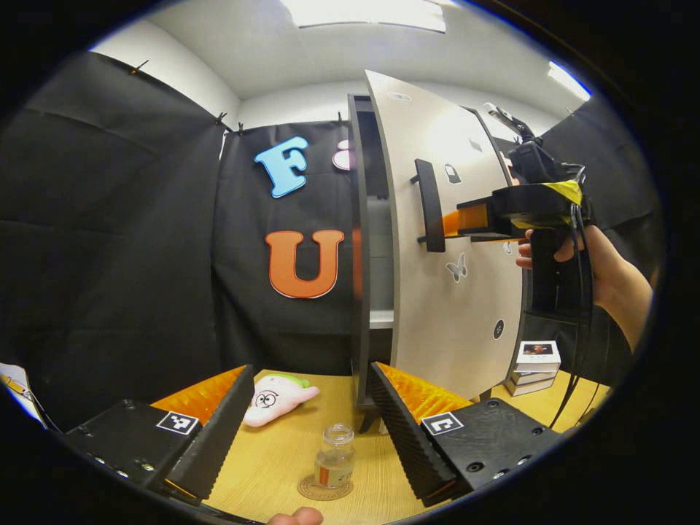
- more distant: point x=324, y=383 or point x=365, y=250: Point x=324, y=383
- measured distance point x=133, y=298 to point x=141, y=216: 33 cm
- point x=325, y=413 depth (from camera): 51 cm
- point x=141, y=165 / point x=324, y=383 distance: 112 cm
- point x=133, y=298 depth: 52 cm
